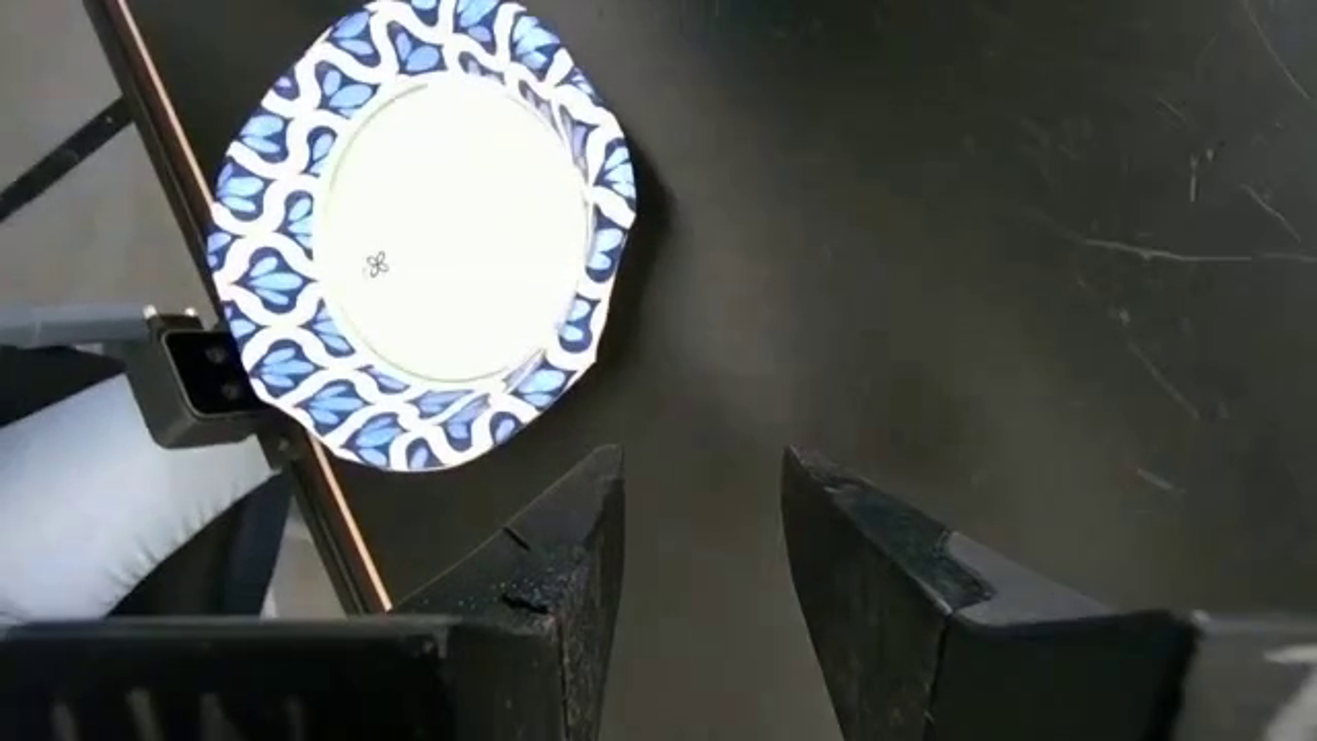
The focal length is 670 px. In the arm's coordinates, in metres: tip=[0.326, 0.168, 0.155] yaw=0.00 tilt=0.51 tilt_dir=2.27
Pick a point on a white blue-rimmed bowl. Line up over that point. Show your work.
White blue-rimmed bowl: at (396, 420)
Where the gripper would land: (824, 426)
Error right in the image ≈ -0.161 m
Error up in the image ≈ 0.001 m
Image right, in the arm's axes = (cos(yaw), sin(yaw)) = (cos(0.00), sin(0.00)) = (1.000, 0.000)
Image up, in the arm's axes = (-sin(yaw), cos(yaw)) = (0.000, 1.000)
Move = error right * image right + error up * image up = -0.161 * (1.000, 0.000) + 0.001 * (0.000, 1.000) = (-0.161, 0.001) m
Target = tip + move = (0.326, 0.168) + (-0.161, 0.001) = (0.165, 0.169) m
Distance to move = sqrt((-0.161)^2 + 0.001^2) = 0.161 m
Lined up before moving (within 0.02 m)? 0.161 >= 0.02, so no
